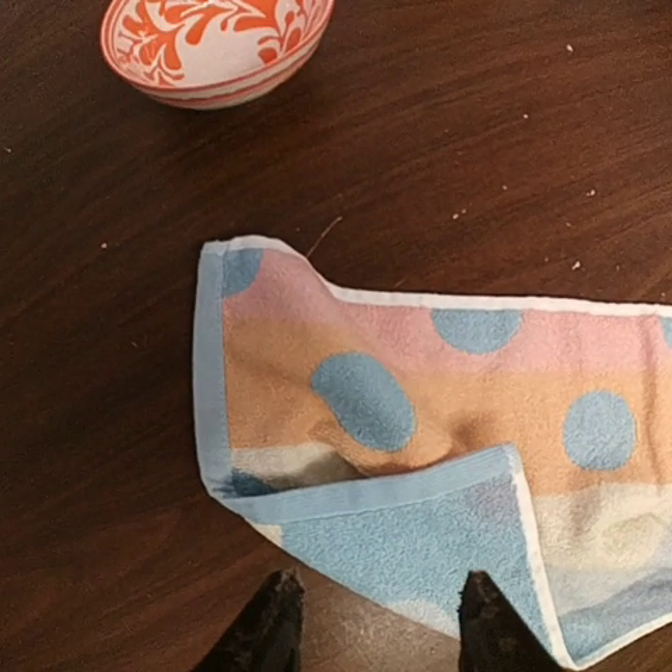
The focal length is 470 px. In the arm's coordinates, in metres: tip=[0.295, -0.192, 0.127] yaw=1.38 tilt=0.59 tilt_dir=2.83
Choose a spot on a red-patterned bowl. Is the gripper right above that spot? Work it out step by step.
Red-patterned bowl: at (200, 55)
Going straight down, the gripper lands at: (358, 514)
Gap right in the picture ~ -0.091 m
Gap up in the picture ~ 0.231 m
Picture right, in the arm's axes = (cos(yaw), sin(yaw)) = (cos(1.38), sin(1.38)) = (0.190, 0.982)
Picture up, in the arm's axes = (-sin(yaw), cos(yaw)) = (-0.982, 0.190)
Move = gap right * picture right + gap up * picture up = -0.091 * (0.190, 0.982) + 0.231 * (-0.982, 0.190) = (-0.244, -0.045) m
Target = tip + move = (0.295, -0.192) + (-0.244, -0.045) = (0.051, -0.237) m
Length of the move = sqrt((-0.244)**2 + (-0.045)**2) = 0.248 m
Lined up (within 0.02 m)? 0.248 >= 0.02, so no
